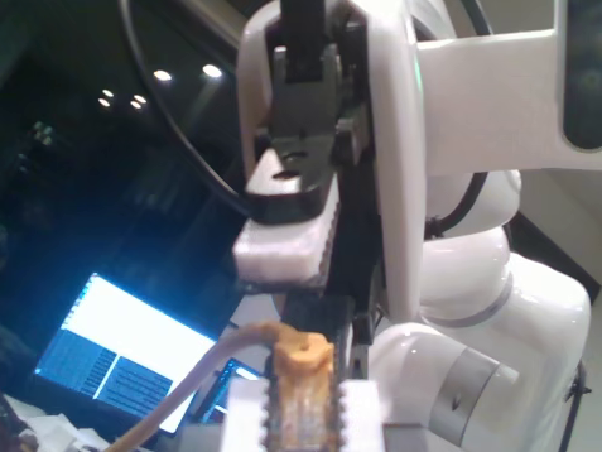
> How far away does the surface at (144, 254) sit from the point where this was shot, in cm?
306.3 centimeters or so.
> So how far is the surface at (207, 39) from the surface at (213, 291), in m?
~1.001 meters
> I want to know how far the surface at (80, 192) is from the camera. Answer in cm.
298.3 centimeters, roughly.
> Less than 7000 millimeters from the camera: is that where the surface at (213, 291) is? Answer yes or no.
Yes
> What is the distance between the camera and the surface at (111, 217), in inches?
119.1 inches or so.
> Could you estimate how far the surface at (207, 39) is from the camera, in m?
2.913 meters.
